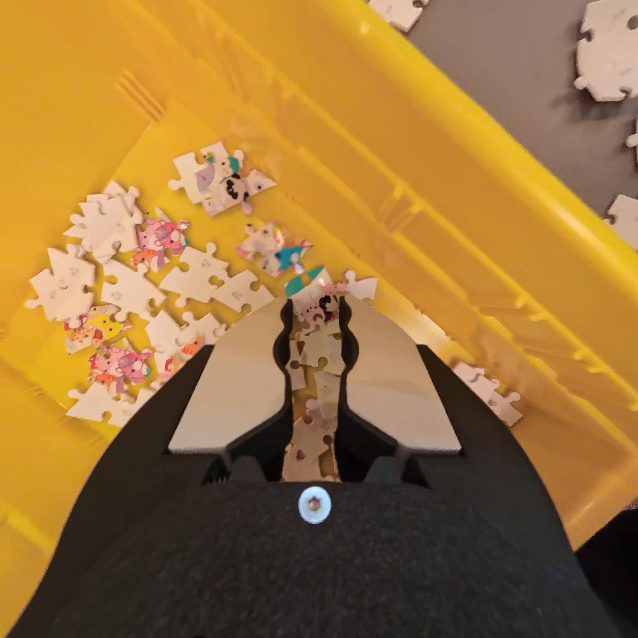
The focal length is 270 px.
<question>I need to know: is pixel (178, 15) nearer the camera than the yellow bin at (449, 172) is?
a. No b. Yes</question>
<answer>a. No</answer>
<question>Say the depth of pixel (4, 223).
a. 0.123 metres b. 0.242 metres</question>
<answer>a. 0.123 metres</answer>
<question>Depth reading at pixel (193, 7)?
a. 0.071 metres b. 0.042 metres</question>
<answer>a. 0.071 metres</answer>
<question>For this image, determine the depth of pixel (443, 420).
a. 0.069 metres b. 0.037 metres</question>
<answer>a. 0.069 metres</answer>
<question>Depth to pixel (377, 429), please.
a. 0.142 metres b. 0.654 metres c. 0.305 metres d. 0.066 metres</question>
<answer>d. 0.066 metres</answer>
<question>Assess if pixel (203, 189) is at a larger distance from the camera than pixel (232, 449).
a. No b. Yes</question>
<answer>b. Yes</answer>
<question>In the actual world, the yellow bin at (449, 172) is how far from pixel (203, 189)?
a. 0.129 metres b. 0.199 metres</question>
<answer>a. 0.129 metres</answer>
